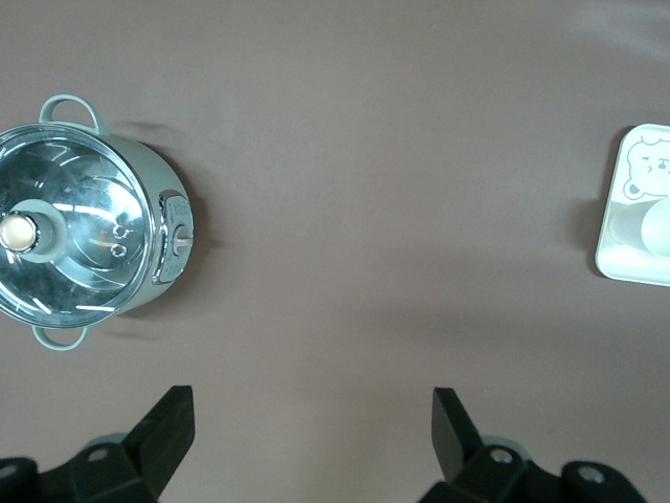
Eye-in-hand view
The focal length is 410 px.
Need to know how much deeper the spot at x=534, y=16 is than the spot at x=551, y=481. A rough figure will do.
453 millimeters.

